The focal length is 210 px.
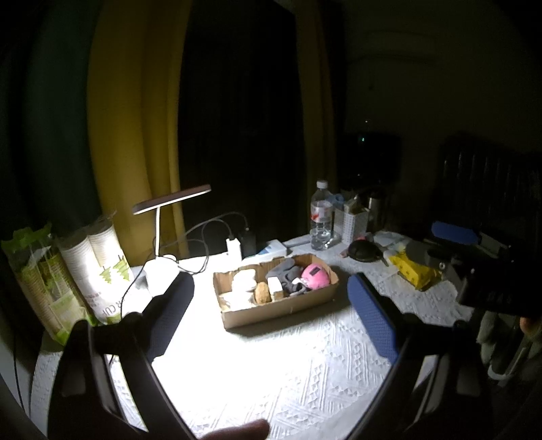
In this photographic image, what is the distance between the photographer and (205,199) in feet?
2.548

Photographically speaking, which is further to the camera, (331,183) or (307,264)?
(331,183)

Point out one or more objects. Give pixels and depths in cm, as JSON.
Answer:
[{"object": "low cardboard box", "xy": [281, 313], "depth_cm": 40.1}, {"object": "pink soft toy", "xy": [316, 276], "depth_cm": 46.4}, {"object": "brown sponge", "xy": [261, 292], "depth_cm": 41.4}]

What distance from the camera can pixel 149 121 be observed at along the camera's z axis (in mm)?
497

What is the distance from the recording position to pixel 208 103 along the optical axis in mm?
718

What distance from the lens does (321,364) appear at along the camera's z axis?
0.299 metres

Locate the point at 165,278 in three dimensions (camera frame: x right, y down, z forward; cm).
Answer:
(-26.5, 15.2, 46.5)

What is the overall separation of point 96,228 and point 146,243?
272mm

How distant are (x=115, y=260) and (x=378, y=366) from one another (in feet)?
1.867

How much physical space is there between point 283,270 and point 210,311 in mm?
203

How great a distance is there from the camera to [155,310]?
0.246 ft

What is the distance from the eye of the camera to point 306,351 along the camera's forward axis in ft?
1.078

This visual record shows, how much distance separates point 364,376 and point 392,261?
373mm

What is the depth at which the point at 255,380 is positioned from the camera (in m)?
0.272

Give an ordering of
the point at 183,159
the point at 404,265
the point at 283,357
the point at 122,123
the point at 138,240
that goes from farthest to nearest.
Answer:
1. the point at 183,159
2. the point at 138,240
3. the point at 404,265
4. the point at 122,123
5. the point at 283,357

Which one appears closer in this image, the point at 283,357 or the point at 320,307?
the point at 283,357

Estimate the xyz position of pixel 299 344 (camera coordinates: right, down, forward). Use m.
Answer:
(0.058, 0.244, 0.346)

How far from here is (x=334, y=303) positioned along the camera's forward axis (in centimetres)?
44.5
